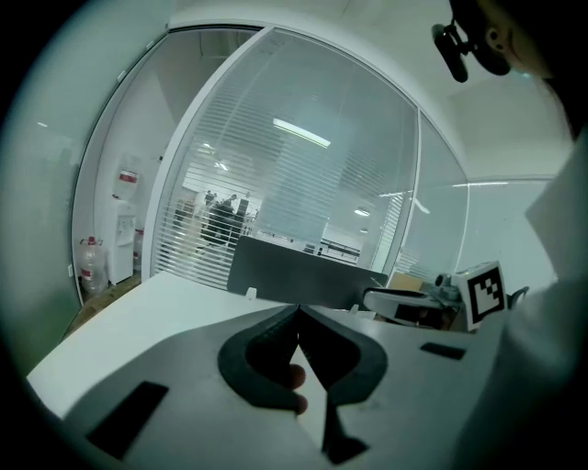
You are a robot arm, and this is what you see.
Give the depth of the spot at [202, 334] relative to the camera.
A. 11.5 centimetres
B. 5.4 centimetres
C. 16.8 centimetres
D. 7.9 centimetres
B
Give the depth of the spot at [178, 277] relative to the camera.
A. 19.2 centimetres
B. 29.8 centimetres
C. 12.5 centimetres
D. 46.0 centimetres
D
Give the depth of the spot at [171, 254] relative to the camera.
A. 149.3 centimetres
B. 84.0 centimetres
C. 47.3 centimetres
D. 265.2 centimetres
C
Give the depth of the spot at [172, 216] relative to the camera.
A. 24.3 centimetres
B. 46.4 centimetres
B
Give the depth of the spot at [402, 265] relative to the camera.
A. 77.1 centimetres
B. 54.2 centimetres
A
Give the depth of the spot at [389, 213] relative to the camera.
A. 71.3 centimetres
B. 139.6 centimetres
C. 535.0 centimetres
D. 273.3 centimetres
A
